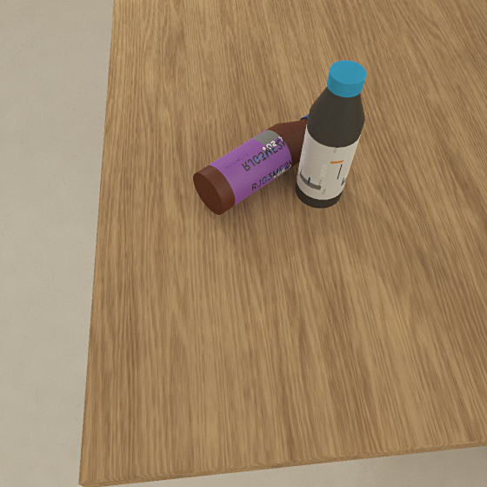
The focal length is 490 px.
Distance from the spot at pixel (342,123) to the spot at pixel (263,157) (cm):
9.6 cm
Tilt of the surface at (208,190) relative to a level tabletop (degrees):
90°
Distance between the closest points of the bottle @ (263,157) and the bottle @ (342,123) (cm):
0.6 cm
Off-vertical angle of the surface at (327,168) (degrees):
0°
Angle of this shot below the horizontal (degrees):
57°
